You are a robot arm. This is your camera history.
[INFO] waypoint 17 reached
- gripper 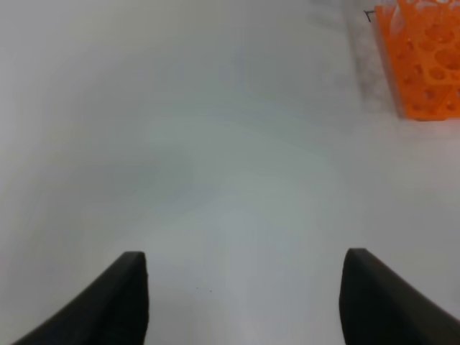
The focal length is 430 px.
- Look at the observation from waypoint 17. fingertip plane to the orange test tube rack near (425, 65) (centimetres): 34
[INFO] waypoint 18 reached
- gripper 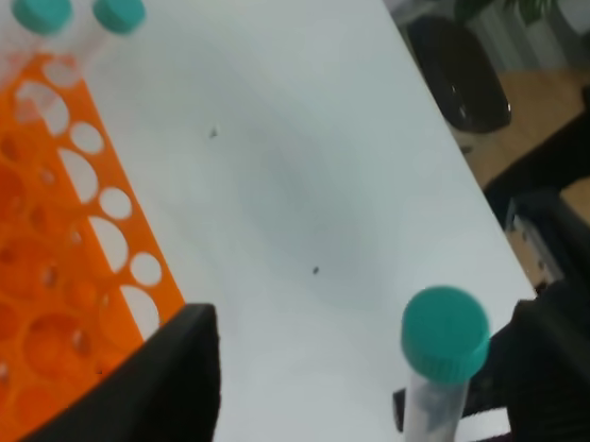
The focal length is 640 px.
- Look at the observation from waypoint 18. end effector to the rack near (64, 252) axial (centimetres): 17
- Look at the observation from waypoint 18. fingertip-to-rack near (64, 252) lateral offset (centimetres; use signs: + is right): -14
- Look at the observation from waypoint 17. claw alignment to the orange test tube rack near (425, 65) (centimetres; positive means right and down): (19, -1)
